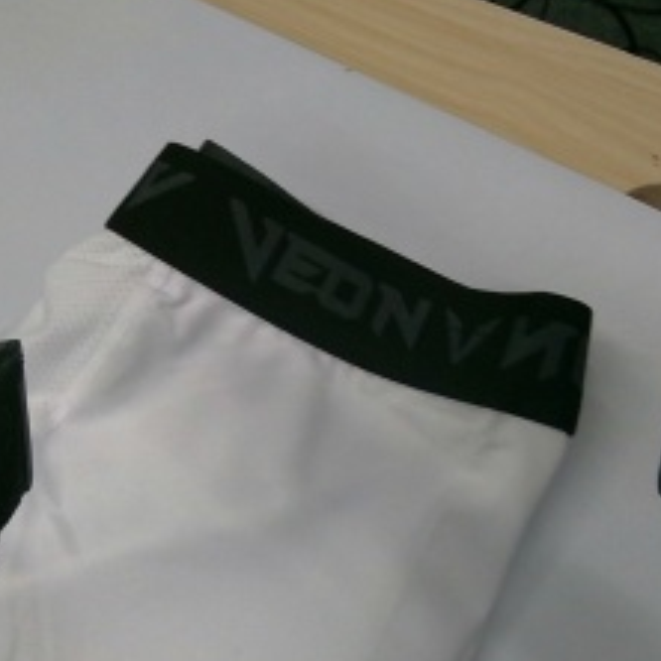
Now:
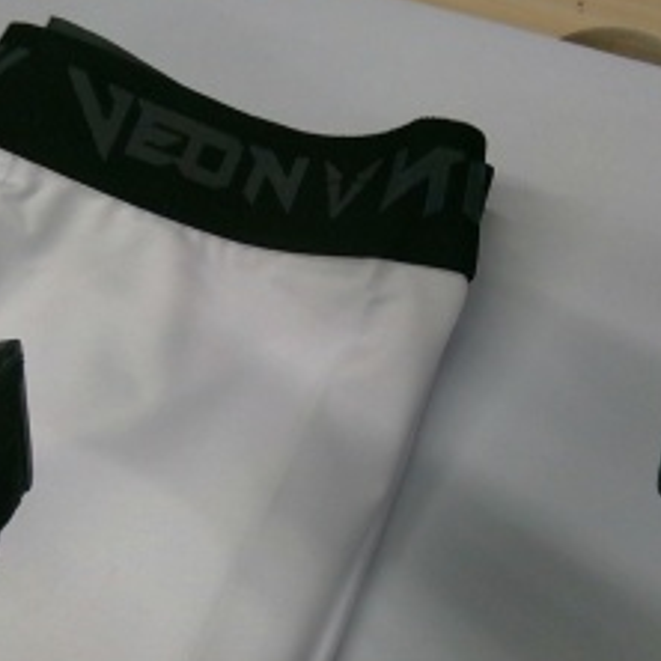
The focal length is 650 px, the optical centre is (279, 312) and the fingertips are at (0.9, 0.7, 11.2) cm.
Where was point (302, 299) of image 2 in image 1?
[420, 430]
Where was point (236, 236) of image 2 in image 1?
[363, 364]
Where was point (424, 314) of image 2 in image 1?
[531, 465]
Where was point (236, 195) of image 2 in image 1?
[366, 327]
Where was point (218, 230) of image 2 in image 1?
[347, 356]
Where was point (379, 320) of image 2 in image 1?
[491, 463]
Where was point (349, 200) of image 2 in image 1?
[470, 350]
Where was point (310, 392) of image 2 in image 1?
[426, 516]
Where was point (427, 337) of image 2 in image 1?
[532, 485]
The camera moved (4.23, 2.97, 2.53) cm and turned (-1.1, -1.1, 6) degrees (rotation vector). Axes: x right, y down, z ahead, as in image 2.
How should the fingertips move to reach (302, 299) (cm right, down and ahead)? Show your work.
Match in image 1: (420, 430)
Lens distortion: small
With the camera's turn undone = (420, 430) rotated by (1.1, 1.1, -6) degrees = (444, 402)
Shift in x = 444 - 302 = 142 px
Pixels from centre = 444 - 279 = 165 px
Depth = (focal length × move right - pixels from centre × move ahead) / shift = (650 × 4.23 - 165 × 2.53) / 142 = (2749.5 - 417.45) / 142 = 2332.05 / 142 = 16.4 cm
Right of the camera = (x - centre x) × depth / focal length = (302 - 279) × 16.4 / 650 = 0.6 cm
Down from the camera = (y - centre y) × depth / focal length = (299 - 312) × 16.4 / 650 = -0.3 cm
Offset = (right, down, depth) - fingertips = (0.6, -0.3, 16.4) - (0.9, 0.7, 11.2) = (-0.3, -1.0, 5.2) cm
Between the fingers? no
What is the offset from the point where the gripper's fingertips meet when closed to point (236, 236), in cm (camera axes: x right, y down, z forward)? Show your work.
Match in image 1: (363, 364)
Lens distortion: small
With the camera's turn undone = (363, 364) rotated by (1.1, 1.1, -6) degrees = (380, 342)
Shift in x = 380 - 236 = 144 px
Pixels from centre = 380 - 279 = 101 px
Depth = (focal length × move right - pixels from centre × move ahead) / shift = (650 × 4.23 - 101 × 2.53) / 144 = (2749.5 - 255.53) / 144 = 2493.97 / 144 = 17.3 cm
Right of the camera = (x - centre x) × depth / focal length = (236 - 279) × 17.3 / 650 = -1.1 cm
Down from the camera = (y - centre y) × depth / focal length = (236 - 312) × 17.3 / 650 = -2.0 cm
Offset = (right, down, depth) - fingertips = (-1.1, -2.0, 17.3) - (0.9, 0.7, 11.2) = (-2.0, -2.7, 6.1) cm
Between the fingers? no
